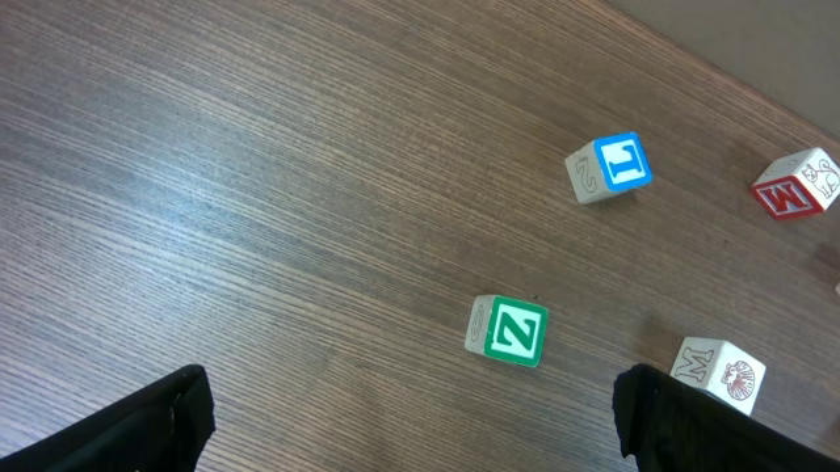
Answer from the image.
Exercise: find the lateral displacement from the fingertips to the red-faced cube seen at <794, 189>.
right 23.6 centimeters
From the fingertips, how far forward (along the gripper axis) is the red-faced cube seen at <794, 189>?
18.3 centimeters
